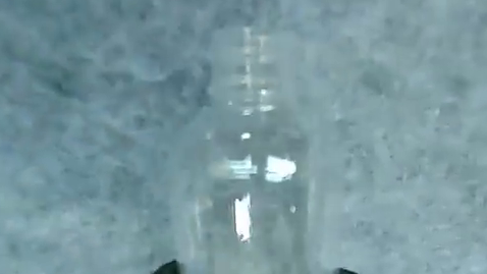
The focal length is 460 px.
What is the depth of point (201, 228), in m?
0.124
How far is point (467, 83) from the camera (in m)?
0.115
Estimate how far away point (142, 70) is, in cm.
11.7
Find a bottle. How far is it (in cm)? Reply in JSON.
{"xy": [249, 205], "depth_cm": 11.9}
